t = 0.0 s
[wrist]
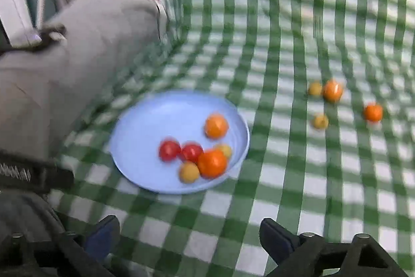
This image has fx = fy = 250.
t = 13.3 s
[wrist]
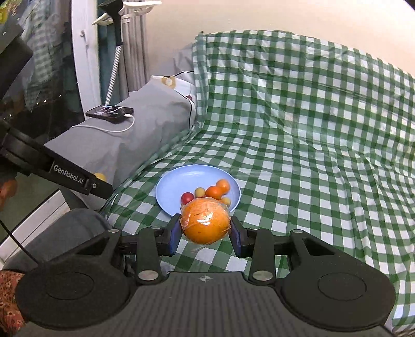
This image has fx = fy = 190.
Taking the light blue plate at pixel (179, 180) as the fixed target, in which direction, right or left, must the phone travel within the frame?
right
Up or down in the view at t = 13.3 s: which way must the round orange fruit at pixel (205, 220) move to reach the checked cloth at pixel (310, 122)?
up
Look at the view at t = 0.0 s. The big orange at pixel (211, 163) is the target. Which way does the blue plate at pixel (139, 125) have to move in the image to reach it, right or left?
right
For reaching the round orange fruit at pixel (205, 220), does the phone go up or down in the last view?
down
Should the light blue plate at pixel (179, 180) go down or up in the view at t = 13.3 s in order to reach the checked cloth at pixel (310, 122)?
up
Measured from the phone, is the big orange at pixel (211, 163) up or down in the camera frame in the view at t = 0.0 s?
down
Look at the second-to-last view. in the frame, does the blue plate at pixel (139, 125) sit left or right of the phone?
right
